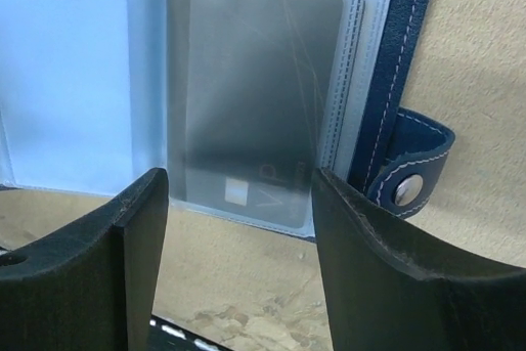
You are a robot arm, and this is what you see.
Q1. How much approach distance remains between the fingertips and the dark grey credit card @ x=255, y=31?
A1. Around 0.025 metres

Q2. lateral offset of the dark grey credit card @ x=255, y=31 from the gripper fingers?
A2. Right by 0.005 metres

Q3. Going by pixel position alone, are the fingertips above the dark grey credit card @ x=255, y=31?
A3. No

